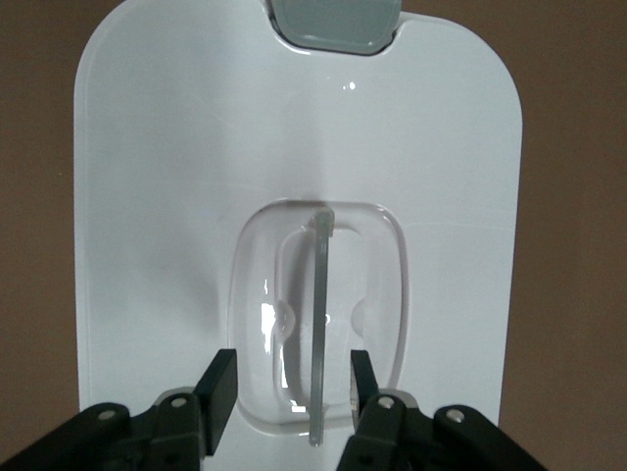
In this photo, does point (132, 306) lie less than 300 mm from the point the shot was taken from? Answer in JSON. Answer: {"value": true}
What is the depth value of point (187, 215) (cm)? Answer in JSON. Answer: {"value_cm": 18.2}
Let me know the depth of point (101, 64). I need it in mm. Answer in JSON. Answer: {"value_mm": 167}
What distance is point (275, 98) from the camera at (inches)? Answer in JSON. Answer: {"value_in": 7.2}
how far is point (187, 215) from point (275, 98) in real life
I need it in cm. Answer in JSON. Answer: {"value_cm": 7.1}
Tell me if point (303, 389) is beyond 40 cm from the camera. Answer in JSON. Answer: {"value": false}
